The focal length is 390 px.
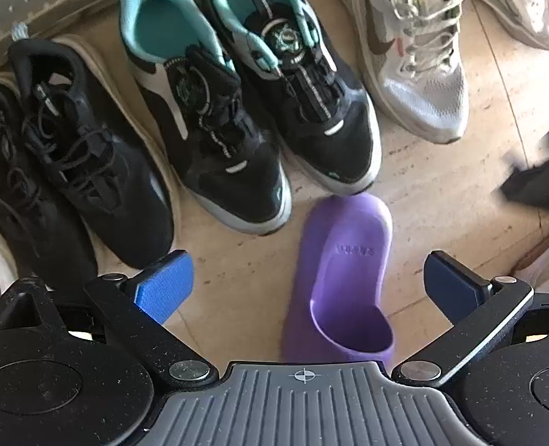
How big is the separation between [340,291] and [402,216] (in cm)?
10.7

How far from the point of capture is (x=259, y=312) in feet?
1.369

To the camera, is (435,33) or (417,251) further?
(417,251)

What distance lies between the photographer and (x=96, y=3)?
0.301 metres

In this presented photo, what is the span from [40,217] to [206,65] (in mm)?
204

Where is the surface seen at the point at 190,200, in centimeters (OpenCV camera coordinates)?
(-8.3, -2.1, 38.2)

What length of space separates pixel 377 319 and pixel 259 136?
224mm

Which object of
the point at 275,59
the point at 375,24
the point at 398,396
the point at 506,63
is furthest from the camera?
the point at 506,63

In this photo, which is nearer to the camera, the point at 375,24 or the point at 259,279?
the point at 375,24

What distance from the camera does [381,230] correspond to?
1.251ft

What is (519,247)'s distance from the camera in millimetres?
437

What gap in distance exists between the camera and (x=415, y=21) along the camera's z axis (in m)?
0.306

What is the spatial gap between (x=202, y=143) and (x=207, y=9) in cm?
11.5

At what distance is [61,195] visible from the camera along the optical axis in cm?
32.5

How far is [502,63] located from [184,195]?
0.401 metres

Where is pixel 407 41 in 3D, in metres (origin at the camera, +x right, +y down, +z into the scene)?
(0.122, -0.167, 0.320)

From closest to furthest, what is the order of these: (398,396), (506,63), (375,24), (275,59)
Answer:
1. (398,396)
2. (275,59)
3. (375,24)
4. (506,63)

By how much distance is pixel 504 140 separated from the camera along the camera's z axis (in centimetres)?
40.8

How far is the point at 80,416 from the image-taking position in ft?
0.172

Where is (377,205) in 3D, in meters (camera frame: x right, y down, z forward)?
(0.101, -0.016, 0.378)

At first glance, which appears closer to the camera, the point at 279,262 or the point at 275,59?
the point at 275,59

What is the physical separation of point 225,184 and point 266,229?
54 mm

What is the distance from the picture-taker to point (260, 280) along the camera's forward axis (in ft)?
1.347
